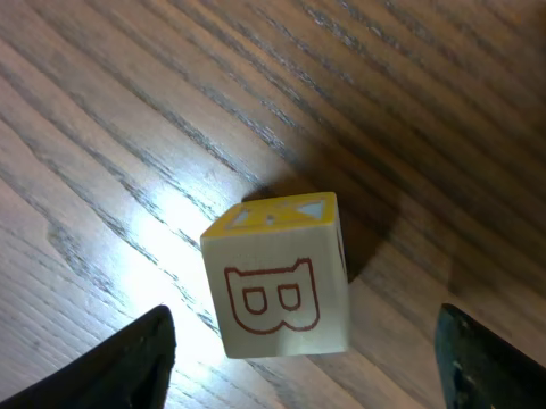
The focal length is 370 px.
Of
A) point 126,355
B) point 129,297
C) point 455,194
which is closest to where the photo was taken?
point 126,355

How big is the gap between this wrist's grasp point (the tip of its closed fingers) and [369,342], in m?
0.033

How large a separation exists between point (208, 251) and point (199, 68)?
53 millimetres

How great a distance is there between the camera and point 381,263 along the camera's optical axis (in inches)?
4.24

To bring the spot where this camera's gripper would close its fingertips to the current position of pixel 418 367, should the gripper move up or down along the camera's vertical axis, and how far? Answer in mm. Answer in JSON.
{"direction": "down", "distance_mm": 18}

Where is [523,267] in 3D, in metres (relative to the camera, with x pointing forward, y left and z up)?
(0.100, -0.071, -0.018)

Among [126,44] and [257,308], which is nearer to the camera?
[257,308]

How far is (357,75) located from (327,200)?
1.34 inches

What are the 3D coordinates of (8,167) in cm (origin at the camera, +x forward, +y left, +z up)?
(12.4, 8.4, 1.2)

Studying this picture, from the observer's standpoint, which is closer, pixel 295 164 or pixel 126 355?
pixel 126 355

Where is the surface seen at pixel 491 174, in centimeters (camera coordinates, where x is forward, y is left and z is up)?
(9.5, -5.9, 0.8)

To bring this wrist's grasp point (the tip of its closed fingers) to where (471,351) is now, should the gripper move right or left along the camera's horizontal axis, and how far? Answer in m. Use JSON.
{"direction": "right", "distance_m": 0.034}

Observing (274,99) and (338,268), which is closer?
(338,268)

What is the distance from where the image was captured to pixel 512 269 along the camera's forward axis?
100 millimetres

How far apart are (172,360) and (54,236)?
0.207ft

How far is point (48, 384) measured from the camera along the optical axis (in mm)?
61

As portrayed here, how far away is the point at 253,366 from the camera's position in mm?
126

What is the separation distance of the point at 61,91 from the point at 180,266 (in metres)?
0.063

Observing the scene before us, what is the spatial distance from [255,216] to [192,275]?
41mm

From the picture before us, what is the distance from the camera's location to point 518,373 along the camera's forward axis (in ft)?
0.193

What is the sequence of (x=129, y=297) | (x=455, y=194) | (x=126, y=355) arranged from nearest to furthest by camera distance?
(x=126, y=355), (x=455, y=194), (x=129, y=297)

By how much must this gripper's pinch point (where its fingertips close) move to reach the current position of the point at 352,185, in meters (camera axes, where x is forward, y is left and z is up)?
(0.009, -0.016, 0.040)

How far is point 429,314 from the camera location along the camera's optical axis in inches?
4.29

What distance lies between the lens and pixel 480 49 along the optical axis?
0.088 meters

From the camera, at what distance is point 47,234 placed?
0.128 metres

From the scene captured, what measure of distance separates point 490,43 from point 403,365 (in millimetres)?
96

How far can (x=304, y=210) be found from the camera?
0.090 meters
